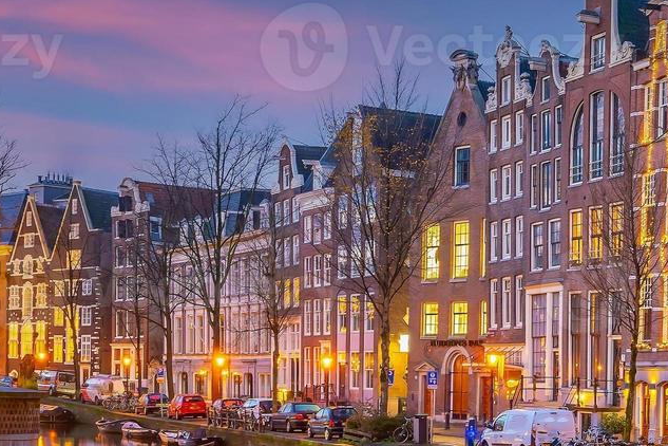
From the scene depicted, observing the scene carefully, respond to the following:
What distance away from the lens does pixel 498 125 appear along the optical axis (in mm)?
65246

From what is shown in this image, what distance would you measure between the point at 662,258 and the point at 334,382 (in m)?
34.2

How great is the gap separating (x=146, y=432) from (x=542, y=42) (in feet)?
99.6

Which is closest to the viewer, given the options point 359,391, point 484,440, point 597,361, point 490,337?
point 484,440

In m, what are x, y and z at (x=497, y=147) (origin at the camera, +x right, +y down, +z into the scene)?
(8.74, -4.00, 65.15)

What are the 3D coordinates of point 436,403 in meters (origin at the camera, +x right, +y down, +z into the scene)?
(5.79, 10.17, 68.11)

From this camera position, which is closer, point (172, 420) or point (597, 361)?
point (597, 361)

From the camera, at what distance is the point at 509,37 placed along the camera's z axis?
63.6 m

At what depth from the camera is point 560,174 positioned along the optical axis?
5810 cm

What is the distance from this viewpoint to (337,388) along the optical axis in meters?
77.1

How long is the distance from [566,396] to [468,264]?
14123 millimetres

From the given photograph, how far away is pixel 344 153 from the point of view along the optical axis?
5870 centimetres

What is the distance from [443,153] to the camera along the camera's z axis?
6931 centimetres

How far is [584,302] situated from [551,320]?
3038mm

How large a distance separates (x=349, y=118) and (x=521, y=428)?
2050 cm

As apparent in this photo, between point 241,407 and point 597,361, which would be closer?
point 597,361

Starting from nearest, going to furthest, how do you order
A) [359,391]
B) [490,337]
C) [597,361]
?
1. [597,361]
2. [490,337]
3. [359,391]

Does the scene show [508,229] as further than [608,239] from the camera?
Yes

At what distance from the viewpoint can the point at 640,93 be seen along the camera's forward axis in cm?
5219

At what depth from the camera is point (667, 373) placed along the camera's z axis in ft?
162

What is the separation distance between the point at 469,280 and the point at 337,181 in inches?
361

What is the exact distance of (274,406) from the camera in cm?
6351

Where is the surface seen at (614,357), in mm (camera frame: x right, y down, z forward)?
(12231, 5848, 52330)
